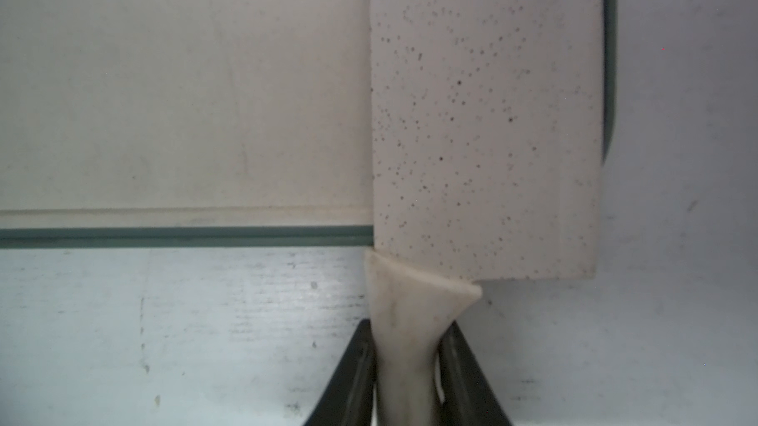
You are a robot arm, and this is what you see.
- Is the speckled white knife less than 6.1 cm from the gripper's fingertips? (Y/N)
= N
